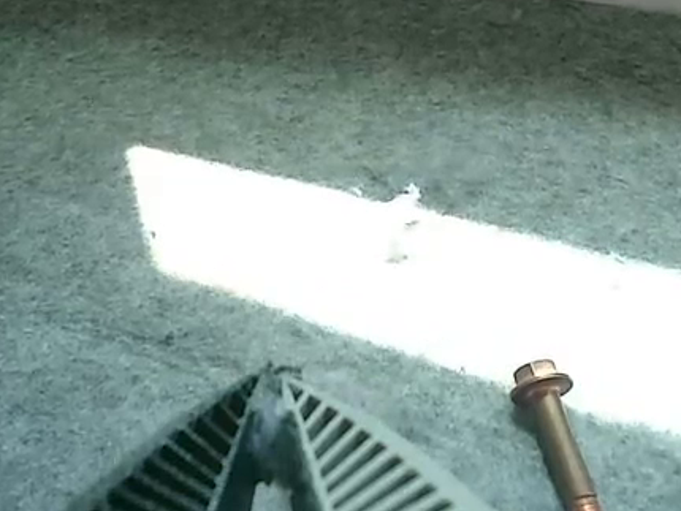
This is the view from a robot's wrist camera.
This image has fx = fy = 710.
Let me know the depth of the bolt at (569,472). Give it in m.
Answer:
0.217 m
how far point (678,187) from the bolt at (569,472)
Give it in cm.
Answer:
15.8 cm
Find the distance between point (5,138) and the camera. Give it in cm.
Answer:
32.8 cm
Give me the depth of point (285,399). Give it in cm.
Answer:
11.6 cm
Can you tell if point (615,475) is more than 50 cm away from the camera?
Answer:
nope
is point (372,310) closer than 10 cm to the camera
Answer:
nope
